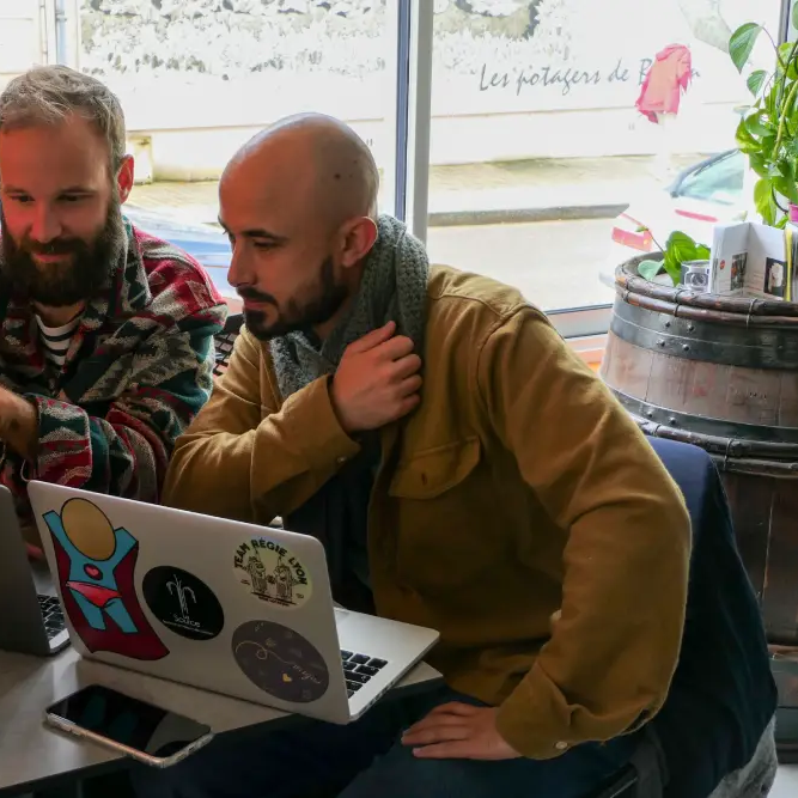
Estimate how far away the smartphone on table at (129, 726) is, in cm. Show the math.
Endpoints: (60, 700), (197, 751)
Actual size ≈ 13.6 cm
Apparent size = √((197 - 60)² + (751 - 700)²) = 146 px
Focal length ≈ 1250 px
Depth = focal length · actual size / apparent size = 1250 · 13.6 / 146 = 116.4 cm
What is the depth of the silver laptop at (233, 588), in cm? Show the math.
Endpoints: (42, 546), (437, 639)
Actual size ≈ 38.4 cm
Apparent size = √((437 - 42)² + (639 - 546)²) = 406 px
Depth = focal length · actual size / apparent size = 1250 · 38.4 / 406 = 118.2 cm
